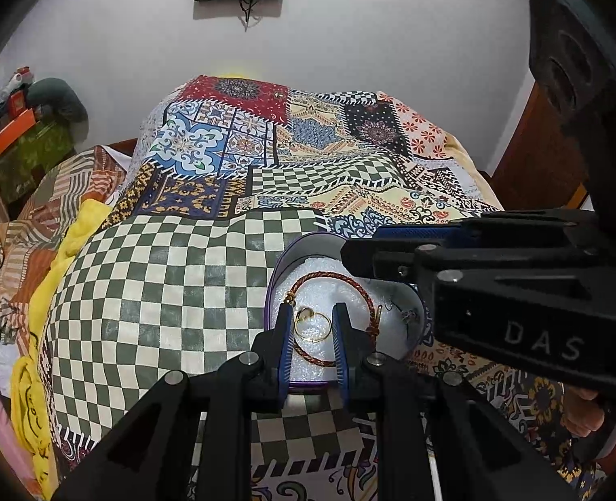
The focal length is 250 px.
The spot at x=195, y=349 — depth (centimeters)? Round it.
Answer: about 13 cm
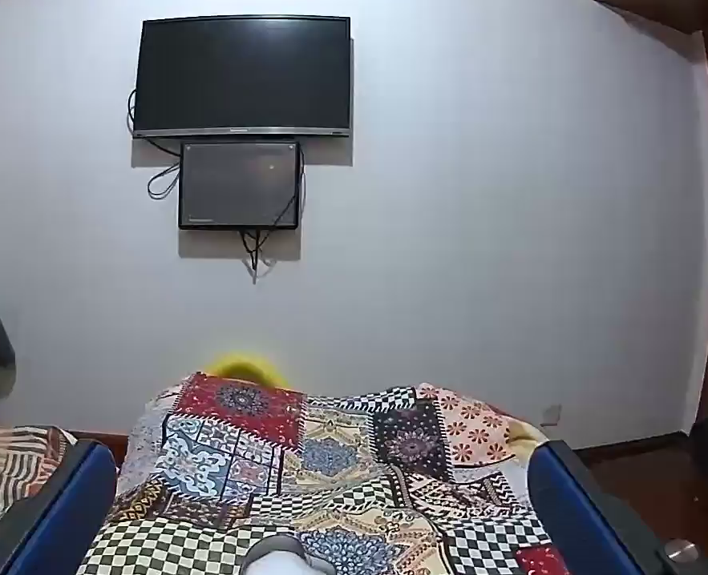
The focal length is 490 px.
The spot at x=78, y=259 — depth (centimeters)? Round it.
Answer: about 154 cm
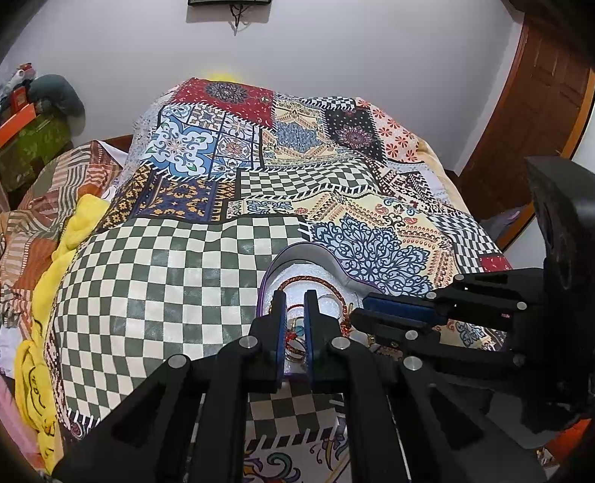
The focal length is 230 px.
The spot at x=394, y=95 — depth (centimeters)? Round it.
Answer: about 120 cm
